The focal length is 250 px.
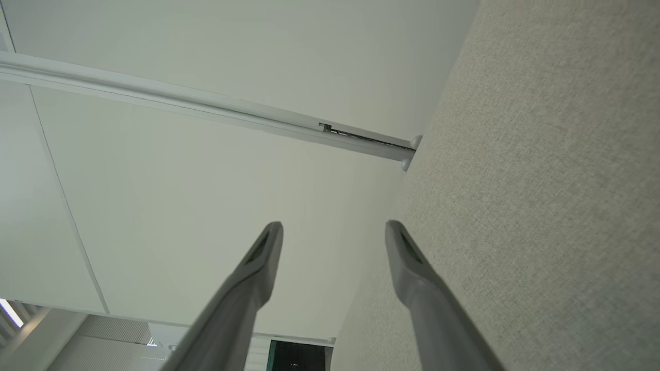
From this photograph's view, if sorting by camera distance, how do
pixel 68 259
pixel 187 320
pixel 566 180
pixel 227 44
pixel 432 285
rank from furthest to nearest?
pixel 187 320 > pixel 68 259 > pixel 227 44 > pixel 566 180 > pixel 432 285

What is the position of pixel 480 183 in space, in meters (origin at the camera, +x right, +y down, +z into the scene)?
(0.133, -0.019, 0.222)

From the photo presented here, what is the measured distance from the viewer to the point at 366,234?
879mm

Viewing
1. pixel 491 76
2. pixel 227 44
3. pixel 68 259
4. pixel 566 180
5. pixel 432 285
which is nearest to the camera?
pixel 432 285

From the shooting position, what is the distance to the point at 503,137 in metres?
0.207

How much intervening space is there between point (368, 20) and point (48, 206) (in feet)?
3.537

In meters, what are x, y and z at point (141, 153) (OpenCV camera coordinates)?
(-0.533, -0.147, 0.710)

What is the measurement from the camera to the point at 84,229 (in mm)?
842

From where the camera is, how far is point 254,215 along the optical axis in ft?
2.727

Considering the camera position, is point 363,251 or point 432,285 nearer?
point 432,285

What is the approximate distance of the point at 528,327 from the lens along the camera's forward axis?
154 mm

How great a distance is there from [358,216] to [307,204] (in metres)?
0.175

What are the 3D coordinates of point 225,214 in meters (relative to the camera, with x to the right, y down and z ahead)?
(-0.339, 0.029, 0.826)

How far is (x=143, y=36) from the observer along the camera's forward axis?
22.35 inches

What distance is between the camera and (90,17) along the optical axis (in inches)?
21.32

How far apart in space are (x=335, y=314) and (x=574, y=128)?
1103mm

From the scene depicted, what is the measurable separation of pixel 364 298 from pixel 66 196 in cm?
96.4

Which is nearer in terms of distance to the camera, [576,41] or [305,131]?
[576,41]

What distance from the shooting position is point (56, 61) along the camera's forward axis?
0.570m

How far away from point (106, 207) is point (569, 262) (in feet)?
3.528

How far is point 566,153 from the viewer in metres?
0.153

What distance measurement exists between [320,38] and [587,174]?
59.2 cm
